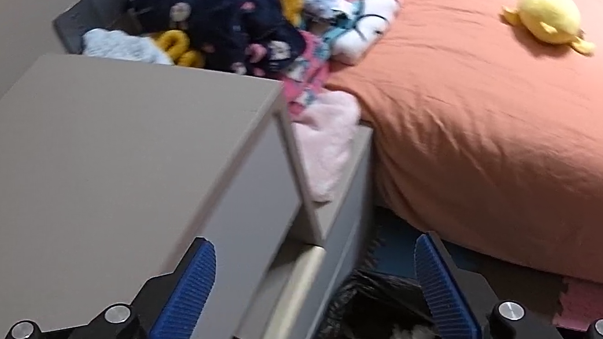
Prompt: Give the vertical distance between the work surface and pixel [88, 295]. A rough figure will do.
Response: 0 centimeters

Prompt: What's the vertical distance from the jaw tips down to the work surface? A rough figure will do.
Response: 8 centimeters

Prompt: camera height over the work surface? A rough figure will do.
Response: 20 centimeters

